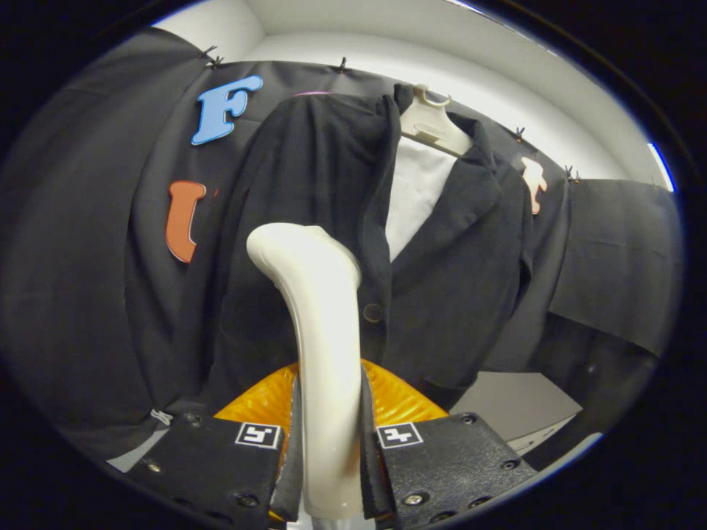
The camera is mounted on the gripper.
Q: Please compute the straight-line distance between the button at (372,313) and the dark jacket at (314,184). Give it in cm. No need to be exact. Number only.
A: 16
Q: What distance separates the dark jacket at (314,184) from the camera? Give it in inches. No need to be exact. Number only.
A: 9
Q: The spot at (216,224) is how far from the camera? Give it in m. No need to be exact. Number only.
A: 0.24
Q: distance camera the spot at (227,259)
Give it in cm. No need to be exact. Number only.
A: 24
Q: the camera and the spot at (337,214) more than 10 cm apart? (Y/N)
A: Y
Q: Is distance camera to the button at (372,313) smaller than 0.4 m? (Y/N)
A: Y
